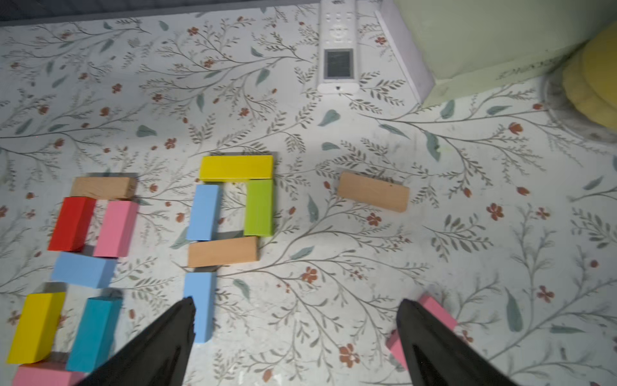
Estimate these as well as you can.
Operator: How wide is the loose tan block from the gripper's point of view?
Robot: 2.8 cm
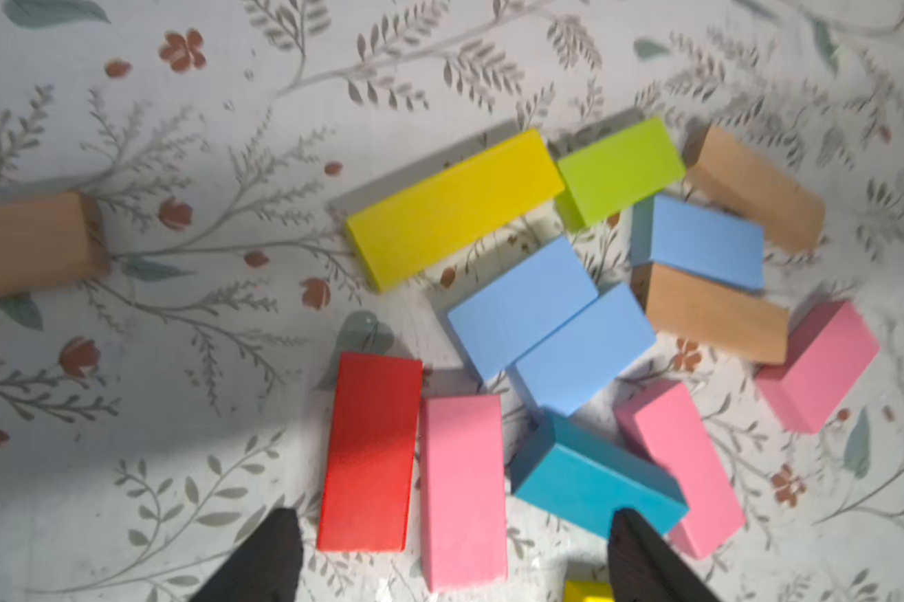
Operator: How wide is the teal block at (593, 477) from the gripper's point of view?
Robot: 3.2 cm
